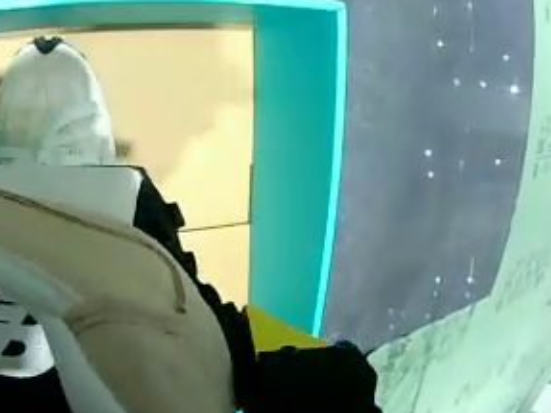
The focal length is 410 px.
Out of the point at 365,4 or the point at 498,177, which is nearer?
the point at 365,4

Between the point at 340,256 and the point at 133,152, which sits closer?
the point at 133,152

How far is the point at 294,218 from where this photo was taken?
0.361 meters

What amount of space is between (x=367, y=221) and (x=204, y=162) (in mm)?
254

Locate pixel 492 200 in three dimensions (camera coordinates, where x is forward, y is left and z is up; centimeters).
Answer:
(68.7, -40.8, 0.1)

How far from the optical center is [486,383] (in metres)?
3.011

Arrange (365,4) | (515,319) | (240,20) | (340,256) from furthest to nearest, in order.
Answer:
(515,319), (340,256), (365,4), (240,20)

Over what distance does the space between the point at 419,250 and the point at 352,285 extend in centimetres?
13.4

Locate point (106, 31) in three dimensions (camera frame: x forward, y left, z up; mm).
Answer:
(312, 146, 153)

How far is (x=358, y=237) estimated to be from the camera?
1.792ft

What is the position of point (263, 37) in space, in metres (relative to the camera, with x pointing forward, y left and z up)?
(0.361, 0.008, 0.158)

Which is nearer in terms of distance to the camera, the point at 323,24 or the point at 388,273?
the point at 323,24

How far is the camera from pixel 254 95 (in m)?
0.394

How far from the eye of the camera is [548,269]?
9.425 feet

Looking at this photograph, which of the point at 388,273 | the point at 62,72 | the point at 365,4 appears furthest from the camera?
the point at 388,273

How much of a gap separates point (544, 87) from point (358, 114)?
2.351 m

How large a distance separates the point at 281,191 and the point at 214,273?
133 millimetres

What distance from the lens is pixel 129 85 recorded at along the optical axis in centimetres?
33.8

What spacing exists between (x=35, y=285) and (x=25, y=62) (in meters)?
0.261

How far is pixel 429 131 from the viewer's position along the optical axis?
1.790ft

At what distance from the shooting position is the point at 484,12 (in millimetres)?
536

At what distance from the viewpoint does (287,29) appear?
32.6 cm

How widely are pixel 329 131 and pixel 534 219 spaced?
109.80 inches
